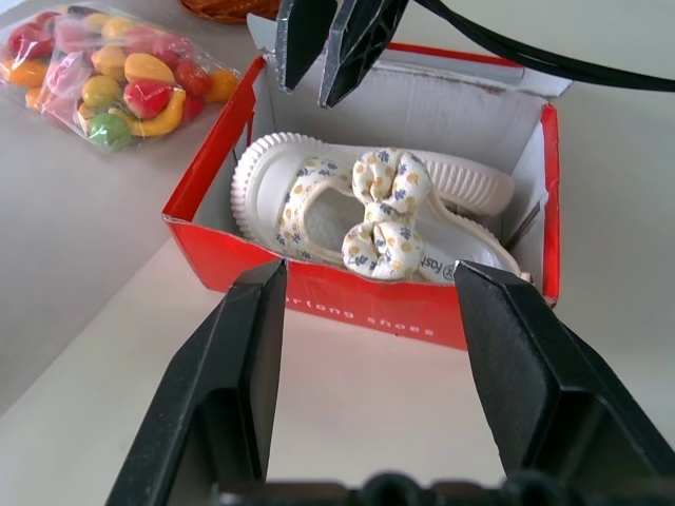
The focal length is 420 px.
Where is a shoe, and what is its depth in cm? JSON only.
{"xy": [371, 216], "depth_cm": 19.0}
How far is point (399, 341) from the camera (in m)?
0.24
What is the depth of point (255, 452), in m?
0.07
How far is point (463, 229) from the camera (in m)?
0.21
